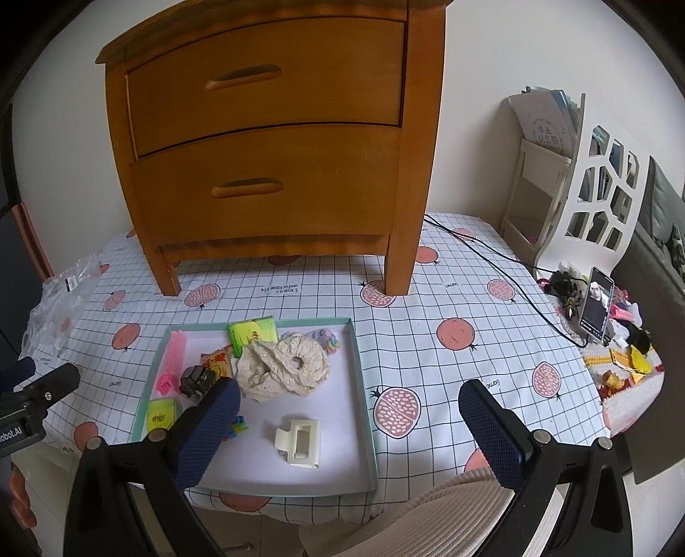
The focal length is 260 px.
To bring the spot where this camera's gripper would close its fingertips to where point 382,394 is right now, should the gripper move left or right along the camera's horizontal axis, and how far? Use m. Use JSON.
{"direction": "right", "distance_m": 0.043}

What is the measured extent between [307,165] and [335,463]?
1.138 feet

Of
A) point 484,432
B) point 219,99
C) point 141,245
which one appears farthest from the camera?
point 141,245

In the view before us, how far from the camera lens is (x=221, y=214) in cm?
32.5

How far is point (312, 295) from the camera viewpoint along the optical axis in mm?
442

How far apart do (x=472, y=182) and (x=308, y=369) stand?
2.241 feet

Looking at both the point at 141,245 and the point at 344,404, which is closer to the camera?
the point at 344,404

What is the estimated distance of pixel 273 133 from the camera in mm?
260

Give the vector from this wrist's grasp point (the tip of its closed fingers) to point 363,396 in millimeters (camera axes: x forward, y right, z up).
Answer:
(162, 19, -74)

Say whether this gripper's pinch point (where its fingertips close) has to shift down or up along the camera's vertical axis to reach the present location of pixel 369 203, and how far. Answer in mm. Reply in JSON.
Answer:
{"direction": "up", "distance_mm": 165}

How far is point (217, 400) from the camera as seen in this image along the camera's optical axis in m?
0.09

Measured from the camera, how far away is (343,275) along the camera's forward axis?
484 millimetres

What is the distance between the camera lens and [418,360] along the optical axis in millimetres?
349

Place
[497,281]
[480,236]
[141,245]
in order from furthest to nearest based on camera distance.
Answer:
[480,236]
[497,281]
[141,245]

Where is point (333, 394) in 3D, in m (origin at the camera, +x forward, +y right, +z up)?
(0.310, -0.016, -0.115)

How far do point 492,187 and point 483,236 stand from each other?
189 mm

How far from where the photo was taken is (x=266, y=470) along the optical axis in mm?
235

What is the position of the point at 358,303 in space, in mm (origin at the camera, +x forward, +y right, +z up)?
(429, 20, -4)

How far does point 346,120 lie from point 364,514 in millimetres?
439

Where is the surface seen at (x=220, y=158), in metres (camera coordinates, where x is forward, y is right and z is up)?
(0.273, -0.163, 0.184)

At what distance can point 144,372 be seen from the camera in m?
0.31

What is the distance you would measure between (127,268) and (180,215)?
1.218ft

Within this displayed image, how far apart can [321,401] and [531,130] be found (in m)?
0.80

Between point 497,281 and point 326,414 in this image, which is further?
point 497,281

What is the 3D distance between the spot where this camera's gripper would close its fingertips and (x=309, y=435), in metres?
0.17

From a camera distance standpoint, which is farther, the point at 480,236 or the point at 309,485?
the point at 480,236

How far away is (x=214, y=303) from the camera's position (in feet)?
1.38
